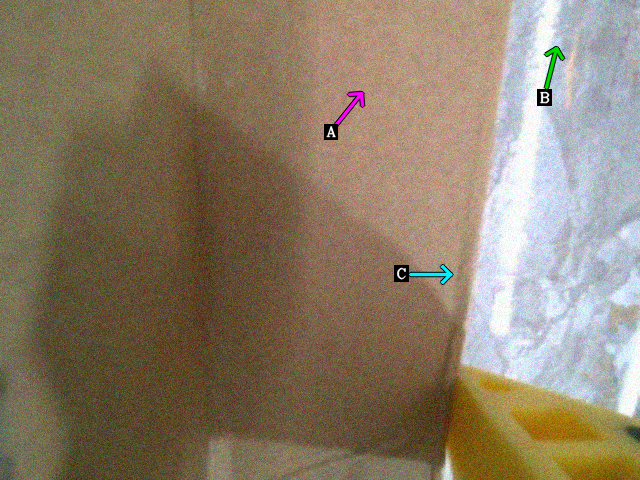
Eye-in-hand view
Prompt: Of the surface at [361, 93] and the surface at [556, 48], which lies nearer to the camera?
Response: the surface at [361, 93]

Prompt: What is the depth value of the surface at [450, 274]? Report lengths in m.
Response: 0.074 meters

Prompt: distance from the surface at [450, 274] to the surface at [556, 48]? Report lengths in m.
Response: 0.191 meters

